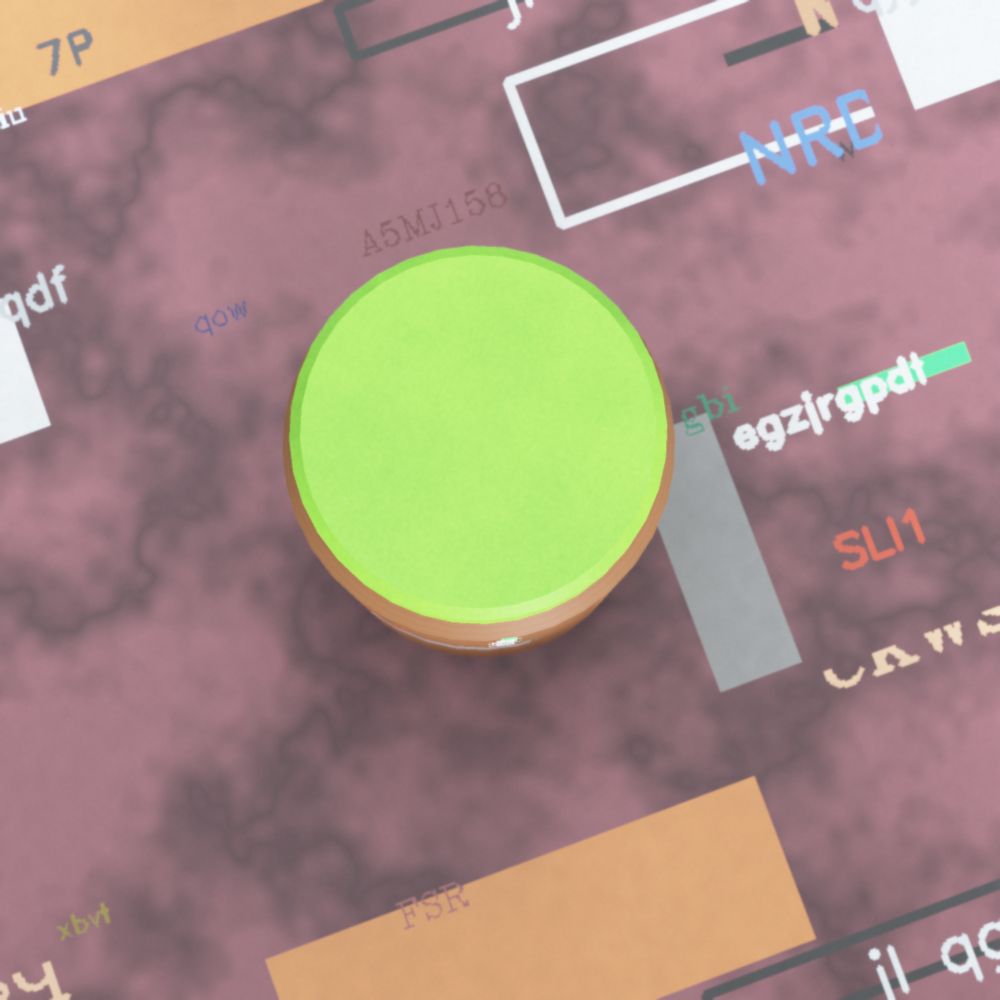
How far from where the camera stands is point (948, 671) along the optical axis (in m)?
0.524

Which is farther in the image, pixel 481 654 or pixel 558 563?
pixel 481 654

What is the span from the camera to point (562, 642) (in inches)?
20.64

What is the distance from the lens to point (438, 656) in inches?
20.62

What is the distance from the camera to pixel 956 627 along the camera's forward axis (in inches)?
20.66

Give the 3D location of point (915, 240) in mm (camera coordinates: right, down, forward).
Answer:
(96, -60, 533)

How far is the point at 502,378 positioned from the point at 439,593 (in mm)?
39

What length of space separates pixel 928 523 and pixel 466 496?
168 millimetres

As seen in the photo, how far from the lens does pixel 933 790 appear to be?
521 millimetres

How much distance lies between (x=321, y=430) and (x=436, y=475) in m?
0.021

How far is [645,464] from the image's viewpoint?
396mm

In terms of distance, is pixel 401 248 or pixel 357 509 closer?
pixel 357 509

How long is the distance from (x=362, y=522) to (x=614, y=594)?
0.462ft

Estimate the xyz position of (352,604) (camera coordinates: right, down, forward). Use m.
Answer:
(-0.034, 0.024, 0.525)

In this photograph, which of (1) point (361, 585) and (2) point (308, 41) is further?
(2) point (308, 41)

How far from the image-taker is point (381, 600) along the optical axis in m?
0.411

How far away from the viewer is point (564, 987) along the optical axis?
51.7cm
